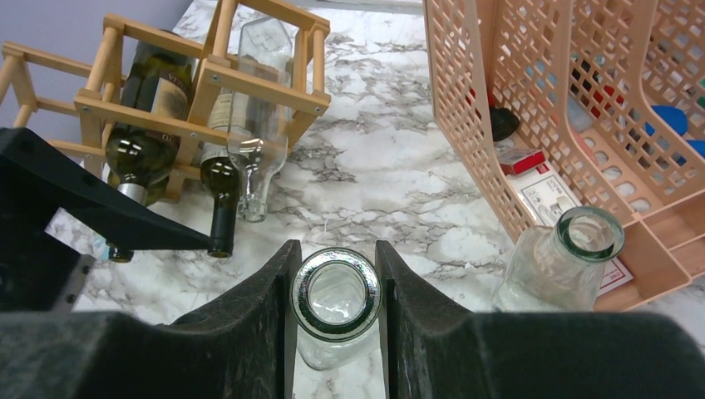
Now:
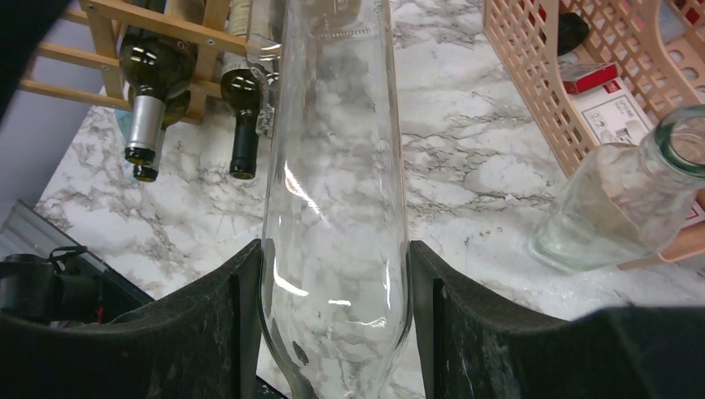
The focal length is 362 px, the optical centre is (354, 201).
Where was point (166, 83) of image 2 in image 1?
[149, 170]
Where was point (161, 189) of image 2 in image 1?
[133, 268]
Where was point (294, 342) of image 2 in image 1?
moved
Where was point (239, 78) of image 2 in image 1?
[218, 164]
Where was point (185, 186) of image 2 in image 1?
[159, 264]
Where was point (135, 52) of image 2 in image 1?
[121, 144]
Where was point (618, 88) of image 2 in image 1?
[547, 169]
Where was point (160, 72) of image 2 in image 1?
[144, 161]
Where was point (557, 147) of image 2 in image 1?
[504, 220]
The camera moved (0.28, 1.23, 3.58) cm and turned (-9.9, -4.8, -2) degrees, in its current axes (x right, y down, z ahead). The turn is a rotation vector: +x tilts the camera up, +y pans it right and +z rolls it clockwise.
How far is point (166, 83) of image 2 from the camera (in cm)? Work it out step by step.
In image 1: (149, 170)
Lens distortion: small
With the camera's turn undone = (149, 170) rotated by (9.9, 4.8, 2) degrees = (184, 101)
Shift in x = 184 - 166 = 18 px
Pixels from centre = 184 - 354 = -170 px
Depth = (focal length * move right - pixels from centre * move ahead) / shift = (362 * 0.28 - (-170) * 3.58) / 18 = (101.36 - (-608.6)) / 18 = 709.96 / 18 = 39.4 cm
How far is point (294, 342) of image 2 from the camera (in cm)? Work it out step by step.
In image 1: it moved, so can't triangulate
Depth by eye ≈ 11.4 cm
